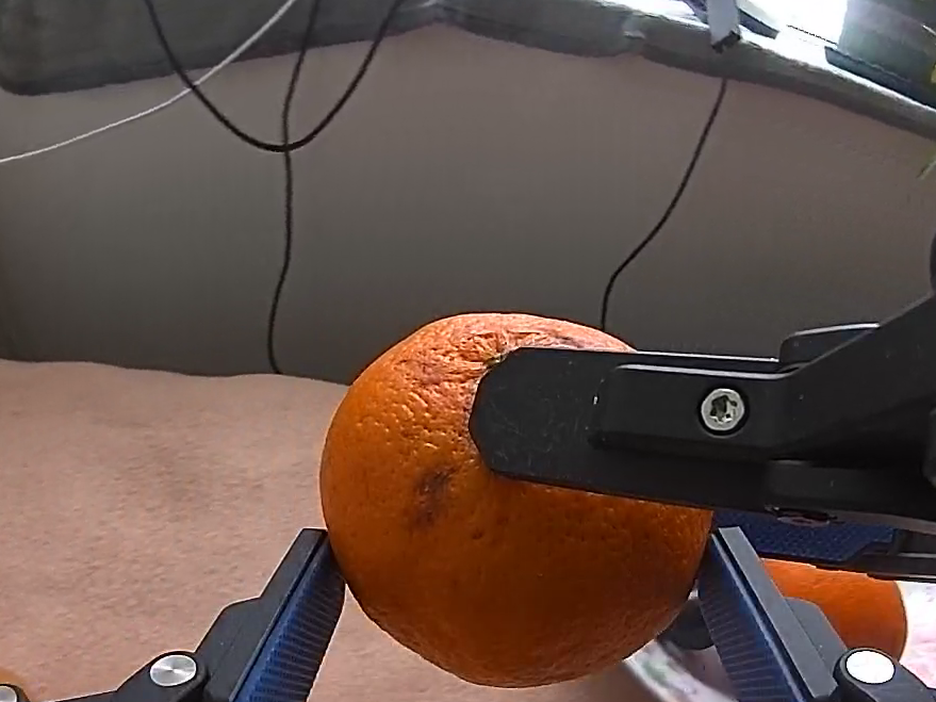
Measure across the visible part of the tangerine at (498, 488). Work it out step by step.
Physical size ~ 6.8 cm
Opposite edges: (422, 327), (587, 673)
Size in pixels = sqrt((587 - 422)**2 + (673 - 327)**2) = 383 px
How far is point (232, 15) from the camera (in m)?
0.32
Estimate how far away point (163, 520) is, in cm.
22.9
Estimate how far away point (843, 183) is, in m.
0.46
